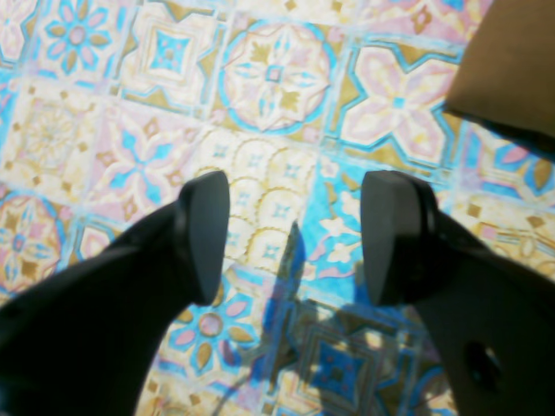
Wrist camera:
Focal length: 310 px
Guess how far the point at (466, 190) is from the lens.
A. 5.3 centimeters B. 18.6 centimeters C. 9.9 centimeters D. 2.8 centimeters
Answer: B. 18.6 centimeters
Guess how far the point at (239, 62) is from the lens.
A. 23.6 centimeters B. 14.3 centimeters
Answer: A. 23.6 centimeters
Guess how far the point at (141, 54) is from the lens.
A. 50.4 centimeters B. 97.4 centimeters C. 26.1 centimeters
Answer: C. 26.1 centimeters
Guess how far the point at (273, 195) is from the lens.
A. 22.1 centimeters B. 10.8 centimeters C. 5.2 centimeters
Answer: A. 22.1 centimeters
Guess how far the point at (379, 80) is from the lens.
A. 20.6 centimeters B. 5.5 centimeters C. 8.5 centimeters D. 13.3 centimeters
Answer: A. 20.6 centimeters
